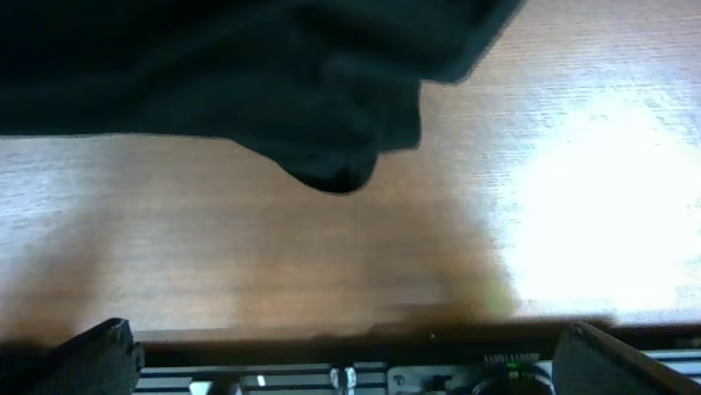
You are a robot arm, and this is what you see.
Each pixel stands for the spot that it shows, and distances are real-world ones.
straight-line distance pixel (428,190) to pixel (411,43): 103 millimetres
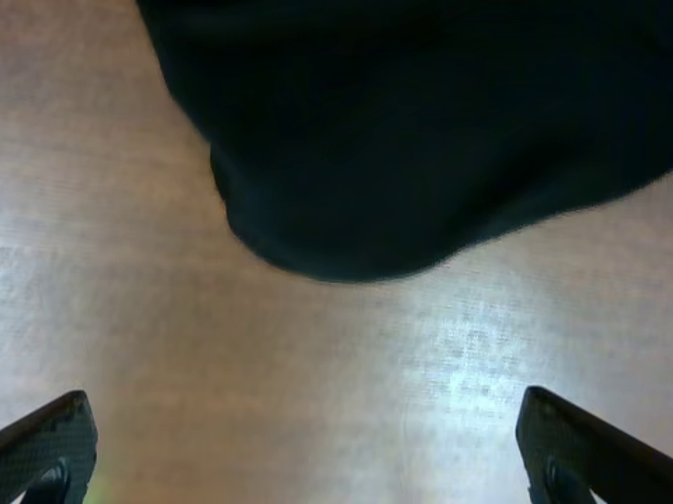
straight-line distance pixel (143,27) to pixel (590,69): 128 millimetres
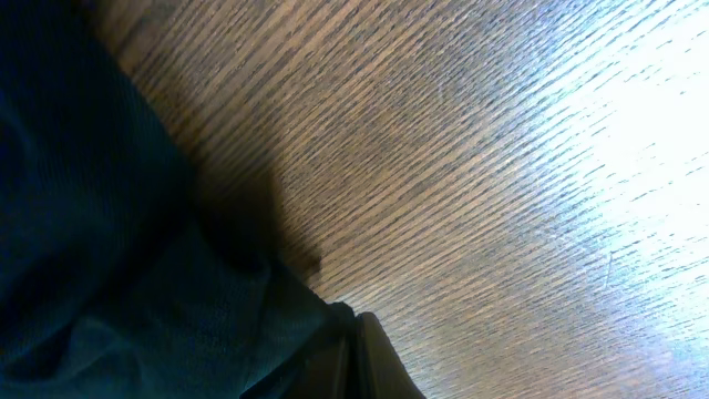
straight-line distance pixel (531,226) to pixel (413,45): 60 millimetres
